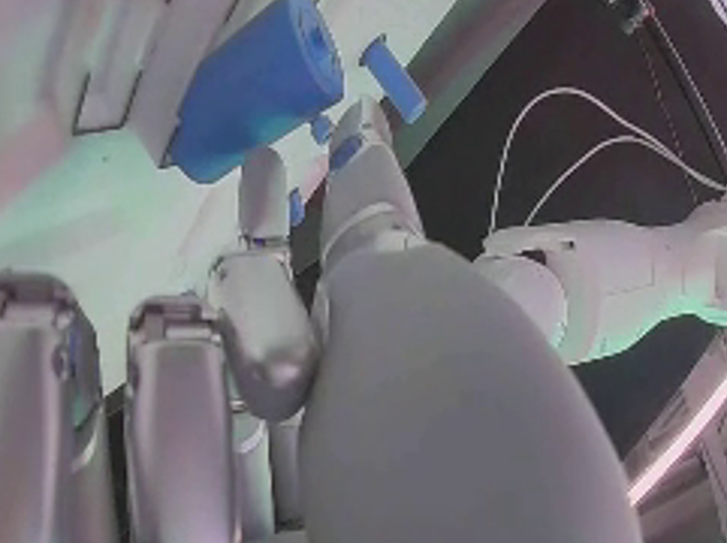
Tell me the distance from the viewpoint to the thick blue cylinder at <279, 73>. (Unit: mm)
=> about 108 millimeters
Length of the thick blue cylinder at <279, 73> (longest side)? (Unit: mm)
=> about 62 millimeters
